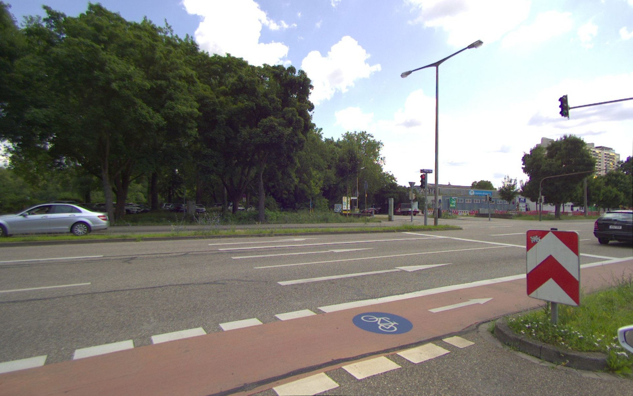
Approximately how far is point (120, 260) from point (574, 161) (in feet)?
188

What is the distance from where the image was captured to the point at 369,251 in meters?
9.44

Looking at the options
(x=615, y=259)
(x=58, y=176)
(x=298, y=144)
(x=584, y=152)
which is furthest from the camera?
(x=58, y=176)

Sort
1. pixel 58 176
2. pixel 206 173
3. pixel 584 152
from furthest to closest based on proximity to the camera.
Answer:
1. pixel 58 176
2. pixel 584 152
3. pixel 206 173

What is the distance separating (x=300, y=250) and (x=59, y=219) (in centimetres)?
1163

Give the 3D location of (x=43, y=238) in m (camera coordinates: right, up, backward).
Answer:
(-8.59, -1.13, -10.11)

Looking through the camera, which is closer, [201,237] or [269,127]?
[201,237]

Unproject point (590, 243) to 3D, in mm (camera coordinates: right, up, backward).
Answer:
(10600, -1608, -12680)

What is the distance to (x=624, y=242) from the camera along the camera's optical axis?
1340 cm

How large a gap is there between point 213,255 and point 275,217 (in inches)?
810

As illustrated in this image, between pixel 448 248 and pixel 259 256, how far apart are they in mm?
5933

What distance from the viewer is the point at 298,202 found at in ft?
157

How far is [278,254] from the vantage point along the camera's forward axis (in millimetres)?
8807

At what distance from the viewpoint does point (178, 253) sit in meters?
8.59

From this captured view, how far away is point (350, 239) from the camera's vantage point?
40.8 feet

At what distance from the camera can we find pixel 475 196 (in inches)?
3016

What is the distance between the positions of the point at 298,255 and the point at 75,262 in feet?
16.6

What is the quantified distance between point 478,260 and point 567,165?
1954 inches

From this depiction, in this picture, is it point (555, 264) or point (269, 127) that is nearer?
point (555, 264)

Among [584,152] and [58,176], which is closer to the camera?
[584,152]

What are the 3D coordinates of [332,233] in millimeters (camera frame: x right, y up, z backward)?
(586, -1425, -14382)

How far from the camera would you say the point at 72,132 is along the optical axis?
17.7 meters

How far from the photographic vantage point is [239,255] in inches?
336
